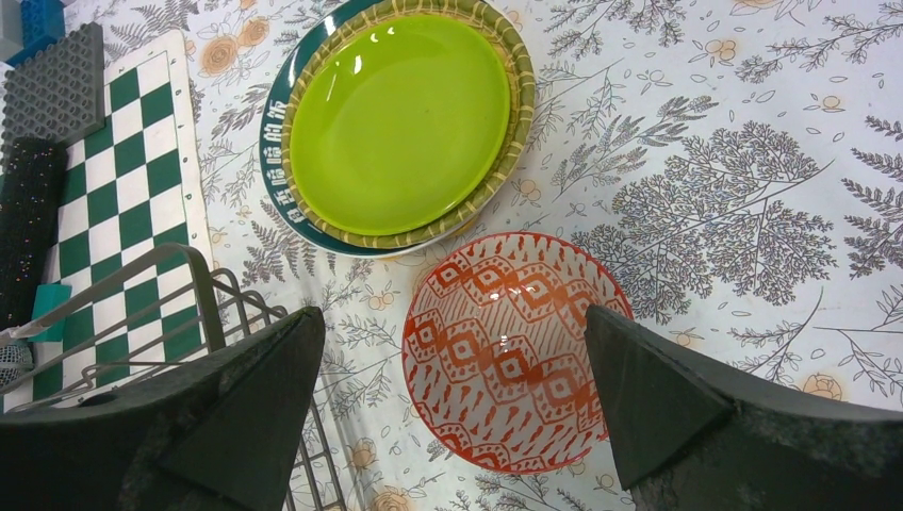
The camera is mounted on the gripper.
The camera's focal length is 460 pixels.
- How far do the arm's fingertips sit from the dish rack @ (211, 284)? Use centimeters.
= 14.1
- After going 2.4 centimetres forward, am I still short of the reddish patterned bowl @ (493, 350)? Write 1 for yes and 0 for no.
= 1
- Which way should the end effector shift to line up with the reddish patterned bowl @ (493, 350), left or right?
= right
